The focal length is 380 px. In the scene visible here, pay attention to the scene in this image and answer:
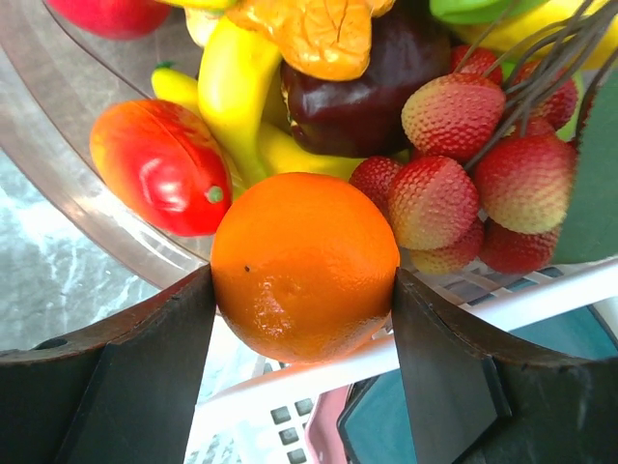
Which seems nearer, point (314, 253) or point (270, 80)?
point (314, 253)

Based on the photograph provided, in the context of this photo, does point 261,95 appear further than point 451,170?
Yes

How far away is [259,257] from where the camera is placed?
0.408ft

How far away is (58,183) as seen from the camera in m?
0.189

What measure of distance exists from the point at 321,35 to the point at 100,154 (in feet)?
0.367

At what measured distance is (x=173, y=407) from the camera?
10.3cm

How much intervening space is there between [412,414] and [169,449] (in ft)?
0.230

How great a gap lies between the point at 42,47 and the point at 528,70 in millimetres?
320

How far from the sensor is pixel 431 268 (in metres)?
0.179

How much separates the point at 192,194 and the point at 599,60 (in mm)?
197

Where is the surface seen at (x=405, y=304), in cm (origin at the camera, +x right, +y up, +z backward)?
(2.9, -2.4, -12.4)

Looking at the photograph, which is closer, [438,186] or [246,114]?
[438,186]

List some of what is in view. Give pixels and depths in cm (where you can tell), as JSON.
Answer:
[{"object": "red mango", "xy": [159, 164], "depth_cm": 15.3}, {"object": "clear bowl", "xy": [58, 164]}, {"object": "orange", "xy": [304, 260], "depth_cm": 12.3}, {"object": "banana", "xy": [232, 86], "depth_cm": 17.0}]

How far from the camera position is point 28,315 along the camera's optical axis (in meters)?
0.307

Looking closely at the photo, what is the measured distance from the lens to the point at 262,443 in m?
0.322

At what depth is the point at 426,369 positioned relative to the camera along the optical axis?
10.0 cm

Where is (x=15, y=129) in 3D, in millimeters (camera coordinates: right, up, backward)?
(-150, 50, -187)

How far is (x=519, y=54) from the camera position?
177 mm
